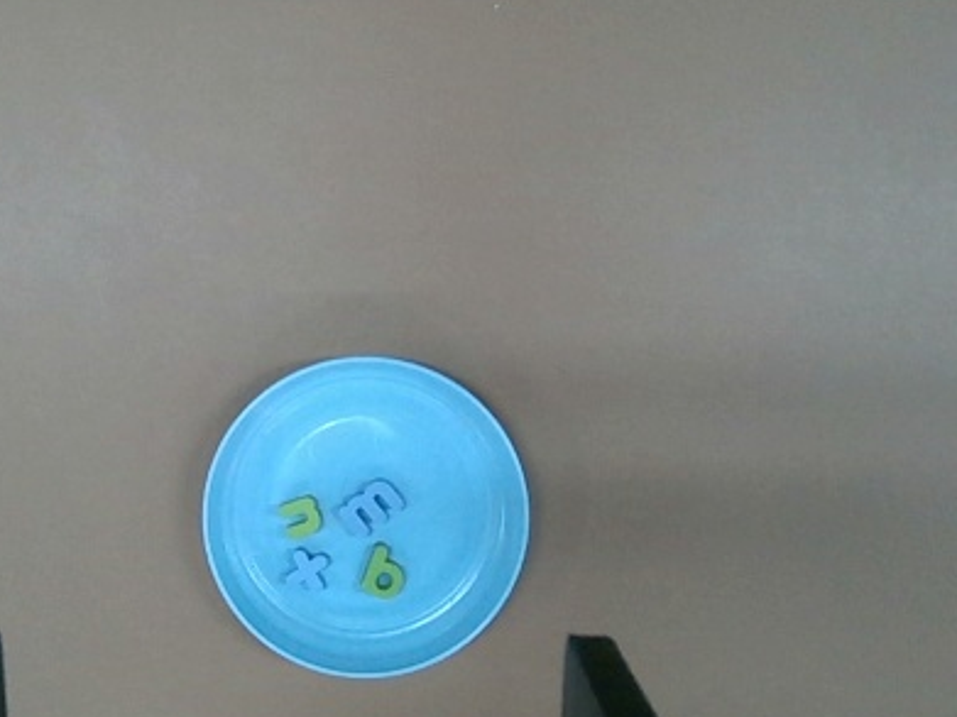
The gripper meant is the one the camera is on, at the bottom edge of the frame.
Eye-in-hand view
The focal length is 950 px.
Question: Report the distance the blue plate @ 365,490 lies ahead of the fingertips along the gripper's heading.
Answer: The fingertips would come level with the blue plate @ 365,490 after a forward move of 43.0 cm.

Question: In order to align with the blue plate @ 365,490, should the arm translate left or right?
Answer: To reach the blue plate @ 365,490, the hand has to go right.

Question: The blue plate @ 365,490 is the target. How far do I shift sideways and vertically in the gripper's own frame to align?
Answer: The sideways and vertical offset from the gripper's axis to the blue plate @ 365,490 is 2.4 cm right and 7.6 cm down.

